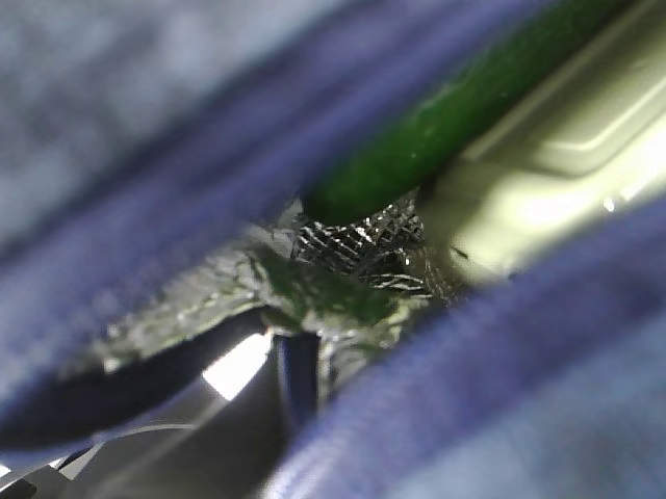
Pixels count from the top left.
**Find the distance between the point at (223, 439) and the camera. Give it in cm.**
7.0

